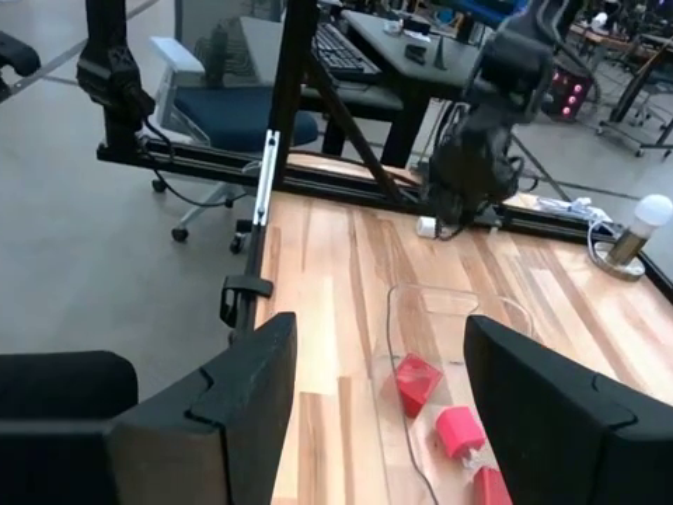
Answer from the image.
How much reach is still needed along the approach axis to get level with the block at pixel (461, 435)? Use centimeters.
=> 26.0 centimeters
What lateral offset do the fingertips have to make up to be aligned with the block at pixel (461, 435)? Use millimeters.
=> Right by 107 millimeters
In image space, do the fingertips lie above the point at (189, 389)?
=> Yes
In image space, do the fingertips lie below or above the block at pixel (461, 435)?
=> Above
